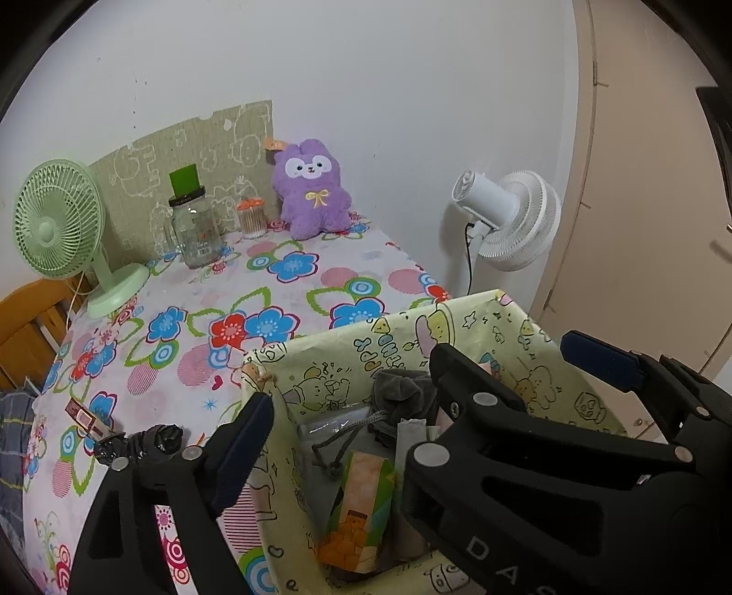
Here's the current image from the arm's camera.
**Depth check: is the spot at pixel column 473, row 311 in front of the spot at pixel column 590, row 183 from the camera's point of view?**
yep

**Tell me if the spot at pixel column 242, row 311 is beyond 710 mm from the camera.**
nope

**Estimate the camera's range to the spot at pixel column 525, row 320. Answer in mm.**
180 mm

**Tell me if the spot at pixel column 486, row 183 is nearer to the camera than 1000 mm.**
yep

**How far is the spot at pixel column 473, row 311 to the spot at pixel column 590, row 183? Answer in mm.**
1035 mm

**Measure the straight-line distance from the spot at pixel column 525, row 320 to the spot at pixel column 376, row 97. Answer in mm.**
601 mm

**I'd like the distance from the camera to the spot at pixel column 332, row 133. Answer in mm.**
519 mm

**Say the depth of the spot at pixel column 376, row 97. Answer in mm.**
492 mm

